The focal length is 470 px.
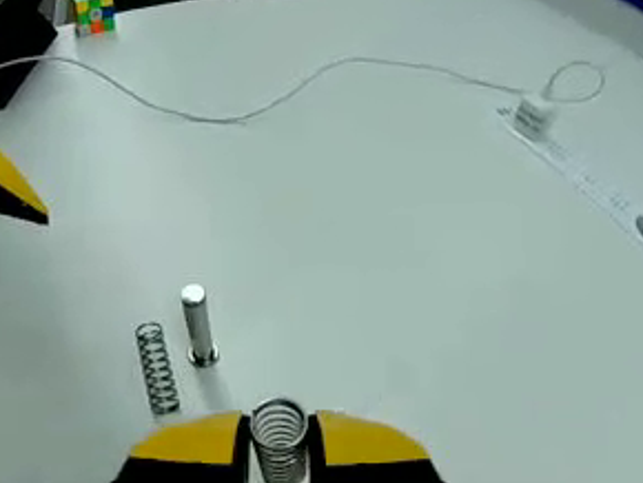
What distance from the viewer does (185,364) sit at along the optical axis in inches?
9.68

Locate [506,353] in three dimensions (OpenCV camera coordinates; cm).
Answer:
(11.5, 7.1, 27.0)

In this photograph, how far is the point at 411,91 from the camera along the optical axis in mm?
491

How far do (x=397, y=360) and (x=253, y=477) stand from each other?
10.5 centimetres

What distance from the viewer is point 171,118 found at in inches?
16.25

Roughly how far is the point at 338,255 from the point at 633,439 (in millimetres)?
237

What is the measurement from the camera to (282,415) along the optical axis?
0.12 meters

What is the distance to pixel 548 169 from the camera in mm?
414

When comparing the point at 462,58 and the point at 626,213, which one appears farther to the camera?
the point at 462,58

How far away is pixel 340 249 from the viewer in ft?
1.04

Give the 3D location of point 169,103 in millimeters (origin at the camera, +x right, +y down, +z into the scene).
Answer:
(-150, -136, 432)

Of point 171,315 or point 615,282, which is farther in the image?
point 615,282

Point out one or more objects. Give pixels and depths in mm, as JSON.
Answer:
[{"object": "spring", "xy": [278, 430], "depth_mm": 122}]

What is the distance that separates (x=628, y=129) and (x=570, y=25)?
1.477ft

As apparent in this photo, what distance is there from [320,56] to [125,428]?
0.46 m

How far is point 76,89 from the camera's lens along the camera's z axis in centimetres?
44.2

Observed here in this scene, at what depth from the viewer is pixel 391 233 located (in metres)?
0.33
